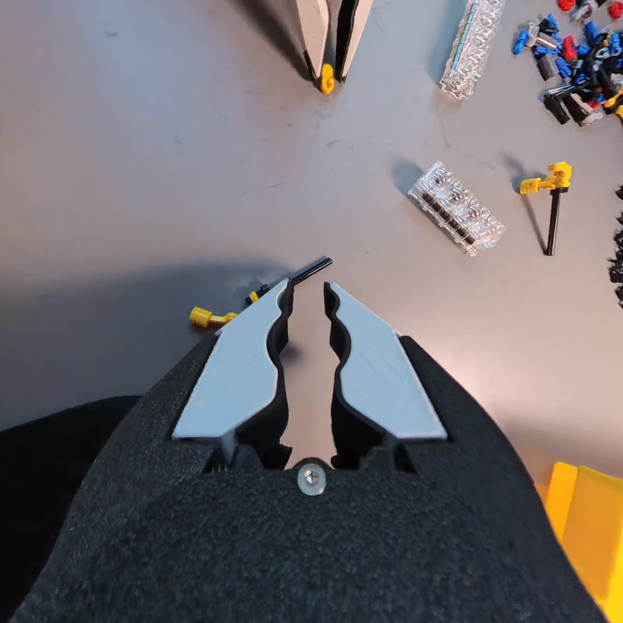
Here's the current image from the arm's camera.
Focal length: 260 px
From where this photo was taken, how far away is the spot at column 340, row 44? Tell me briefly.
Approximately 16.1 cm.
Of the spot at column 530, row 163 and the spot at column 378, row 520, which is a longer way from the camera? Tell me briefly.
The spot at column 530, row 163 is further away.
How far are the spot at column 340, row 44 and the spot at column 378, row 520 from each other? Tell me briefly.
23.2 cm
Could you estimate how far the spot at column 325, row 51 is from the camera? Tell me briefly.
Approximately 17.4 cm.
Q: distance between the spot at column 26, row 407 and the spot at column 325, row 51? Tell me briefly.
Roughly 27.8 cm.
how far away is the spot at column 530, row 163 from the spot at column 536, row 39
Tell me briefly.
Looks like 9.2 cm.
